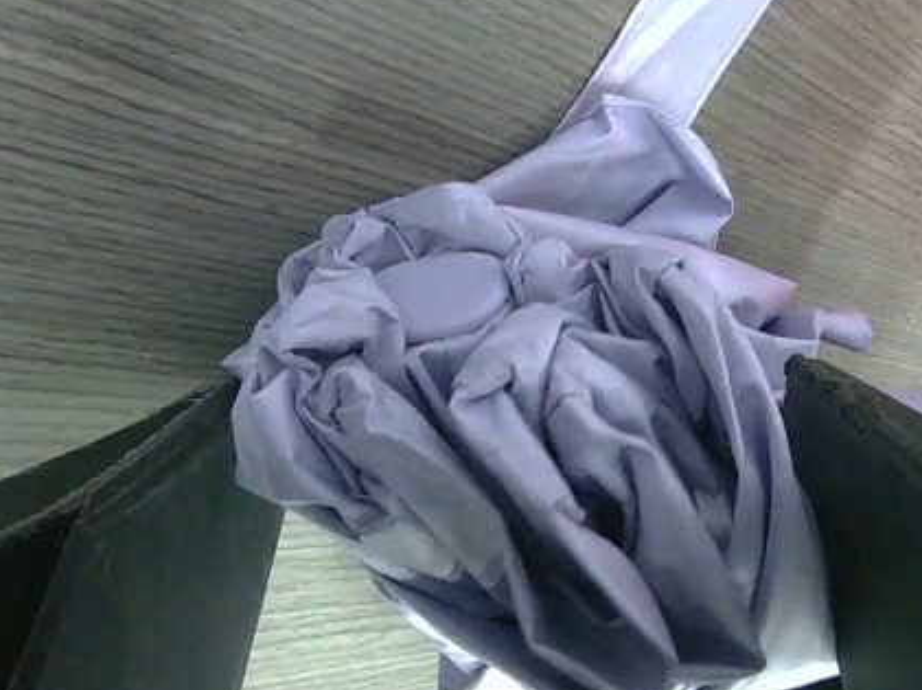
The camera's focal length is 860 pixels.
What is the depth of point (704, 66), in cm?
17.9
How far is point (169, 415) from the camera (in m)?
0.115
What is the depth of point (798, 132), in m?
0.208
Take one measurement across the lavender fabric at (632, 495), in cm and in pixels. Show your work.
Physical span ≈ 9.3 cm
Endpoints: (382, 203), (794, 684)
Apparent span = √((794 − 382)² + (684 − 203)²) = 633 px
